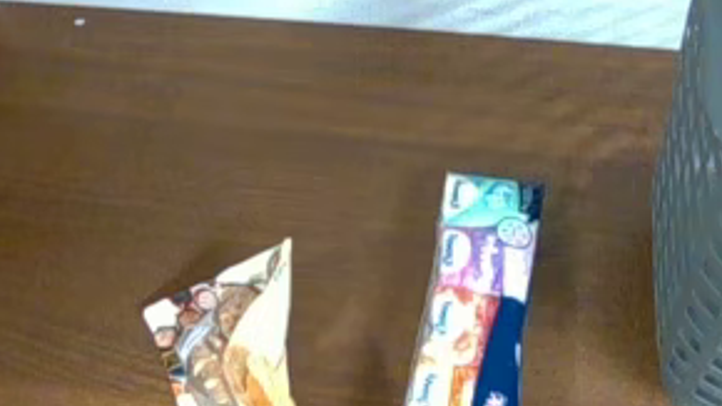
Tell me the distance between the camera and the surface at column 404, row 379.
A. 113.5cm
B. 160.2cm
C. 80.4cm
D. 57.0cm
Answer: D. 57.0cm
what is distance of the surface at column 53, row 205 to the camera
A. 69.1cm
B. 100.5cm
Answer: A. 69.1cm
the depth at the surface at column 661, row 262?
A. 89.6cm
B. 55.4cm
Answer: B. 55.4cm
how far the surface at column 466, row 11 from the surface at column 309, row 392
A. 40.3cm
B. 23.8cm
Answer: A. 40.3cm
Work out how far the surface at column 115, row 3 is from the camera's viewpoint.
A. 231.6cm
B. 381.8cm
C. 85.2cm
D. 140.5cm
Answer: C. 85.2cm
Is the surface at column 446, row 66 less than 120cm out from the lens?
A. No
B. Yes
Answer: B. Yes
